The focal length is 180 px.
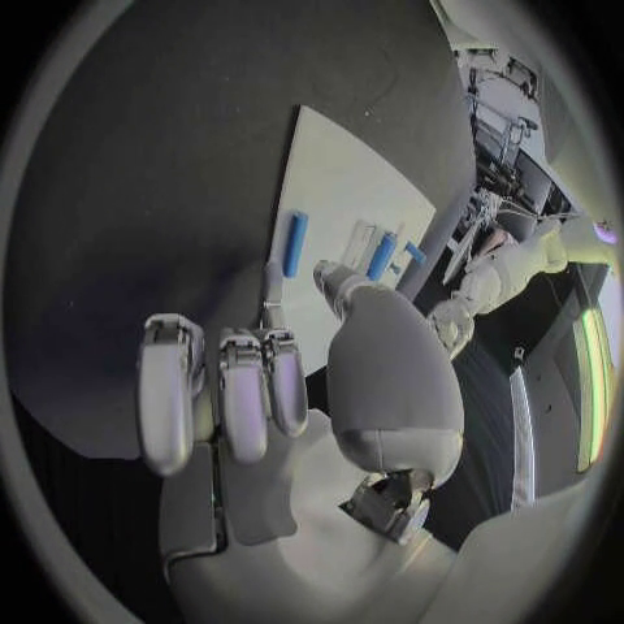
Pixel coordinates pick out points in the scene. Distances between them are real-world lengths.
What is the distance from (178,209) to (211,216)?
0.023 metres

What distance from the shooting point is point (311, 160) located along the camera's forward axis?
121 millimetres

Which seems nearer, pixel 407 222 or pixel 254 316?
pixel 254 316

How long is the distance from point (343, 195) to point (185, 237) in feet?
0.477

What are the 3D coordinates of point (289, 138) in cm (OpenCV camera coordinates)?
(-1.3, -10.0, 10.3)

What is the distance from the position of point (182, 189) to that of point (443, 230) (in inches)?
26.37

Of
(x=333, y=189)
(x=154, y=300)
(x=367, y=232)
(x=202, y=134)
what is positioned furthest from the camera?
(x=367, y=232)

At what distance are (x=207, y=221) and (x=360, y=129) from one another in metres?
0.147

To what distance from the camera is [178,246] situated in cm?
10.1

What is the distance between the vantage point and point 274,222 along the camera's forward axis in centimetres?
13.9

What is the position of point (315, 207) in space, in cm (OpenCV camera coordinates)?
(0.7, -7.7, 15.0)

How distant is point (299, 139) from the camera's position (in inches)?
4.15

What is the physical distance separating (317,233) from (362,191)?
0.065m

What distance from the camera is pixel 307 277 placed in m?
0.200

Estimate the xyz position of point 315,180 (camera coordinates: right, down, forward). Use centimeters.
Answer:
(0.6, -9.0, 13.3)

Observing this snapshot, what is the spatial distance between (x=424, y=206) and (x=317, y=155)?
279 mm

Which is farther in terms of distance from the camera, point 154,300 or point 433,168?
point 433,168

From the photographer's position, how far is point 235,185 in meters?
0.103

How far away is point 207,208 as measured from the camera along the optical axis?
10.0 cm

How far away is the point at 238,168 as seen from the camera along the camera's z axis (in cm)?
9.7

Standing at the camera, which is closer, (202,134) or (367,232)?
(202,134)

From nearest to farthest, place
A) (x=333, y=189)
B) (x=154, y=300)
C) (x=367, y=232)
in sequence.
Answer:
1. (x=154, y=300)
2. (x=333, y=189)
3. (x=367, y=232)

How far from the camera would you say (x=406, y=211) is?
24.6 centimetres
